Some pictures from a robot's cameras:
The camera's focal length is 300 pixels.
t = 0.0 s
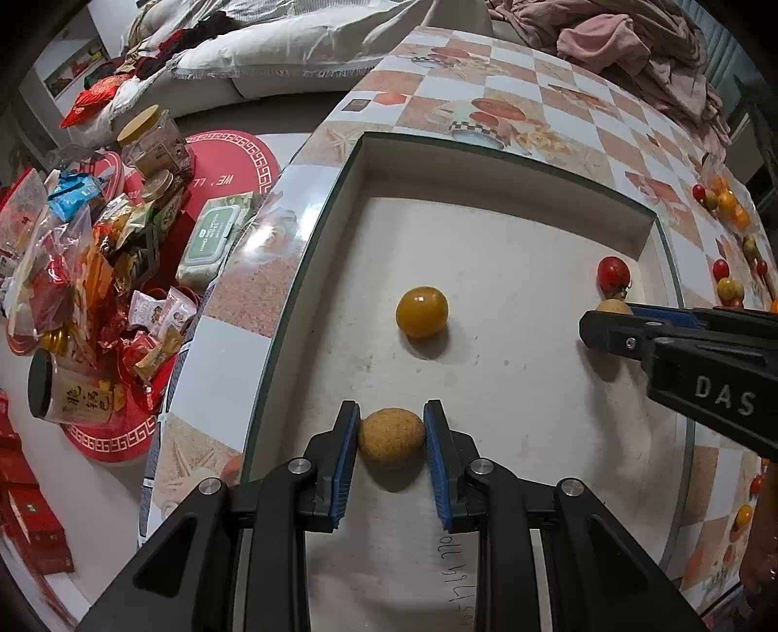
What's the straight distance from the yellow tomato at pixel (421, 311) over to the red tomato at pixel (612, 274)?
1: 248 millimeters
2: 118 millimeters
2
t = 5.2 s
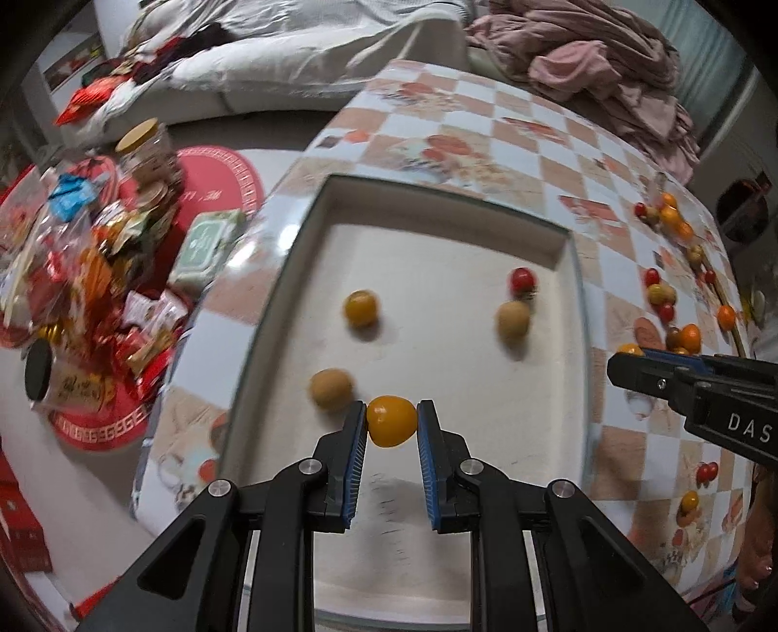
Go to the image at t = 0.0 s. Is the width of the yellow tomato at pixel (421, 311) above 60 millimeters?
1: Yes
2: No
2
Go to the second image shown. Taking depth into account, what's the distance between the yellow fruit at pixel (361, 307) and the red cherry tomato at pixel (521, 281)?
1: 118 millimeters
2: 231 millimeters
1
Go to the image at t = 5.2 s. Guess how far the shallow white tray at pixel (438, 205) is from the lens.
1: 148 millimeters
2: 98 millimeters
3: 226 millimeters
3
